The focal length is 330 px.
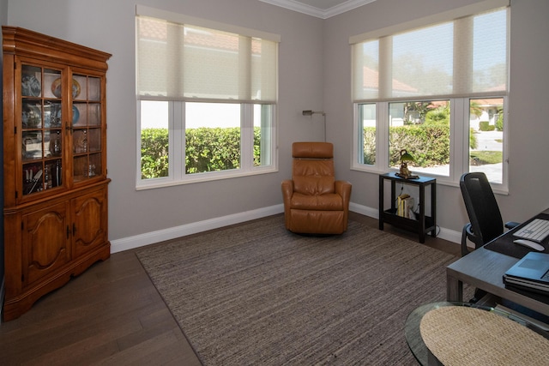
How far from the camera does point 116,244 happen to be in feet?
11.8

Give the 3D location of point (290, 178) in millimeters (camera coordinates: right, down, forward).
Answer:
(247, -67, 5129)

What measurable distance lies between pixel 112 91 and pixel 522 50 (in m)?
4.10

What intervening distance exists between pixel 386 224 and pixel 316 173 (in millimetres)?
1192

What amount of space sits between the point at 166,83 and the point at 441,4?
3269 mm

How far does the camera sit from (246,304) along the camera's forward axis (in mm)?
2561

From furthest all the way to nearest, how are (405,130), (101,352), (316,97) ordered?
1. (316,97)
2. (405,130)
3. (101,352)

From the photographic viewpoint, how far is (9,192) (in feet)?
7.63

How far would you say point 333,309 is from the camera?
8.14 ft

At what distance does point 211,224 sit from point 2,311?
2327mm

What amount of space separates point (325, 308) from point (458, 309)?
1292mm

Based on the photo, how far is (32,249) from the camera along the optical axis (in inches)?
97.9

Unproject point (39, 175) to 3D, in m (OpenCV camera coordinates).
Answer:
(-1.86, -0.06, 2.60)

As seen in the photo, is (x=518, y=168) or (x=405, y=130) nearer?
(x=518, y=168)

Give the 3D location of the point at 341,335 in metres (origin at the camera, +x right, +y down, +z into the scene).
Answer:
(0.44, 1.00, 2.16)

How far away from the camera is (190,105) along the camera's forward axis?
4090 mm

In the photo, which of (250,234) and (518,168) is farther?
(250,234)

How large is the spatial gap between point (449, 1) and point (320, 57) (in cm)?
203

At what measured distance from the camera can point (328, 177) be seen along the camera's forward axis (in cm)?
442

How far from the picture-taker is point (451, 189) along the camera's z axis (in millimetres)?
3867

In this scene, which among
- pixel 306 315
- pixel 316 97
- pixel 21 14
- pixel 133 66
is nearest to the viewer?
pixel 306 315

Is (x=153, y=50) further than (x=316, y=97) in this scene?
No

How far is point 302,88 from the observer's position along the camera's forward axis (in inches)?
202
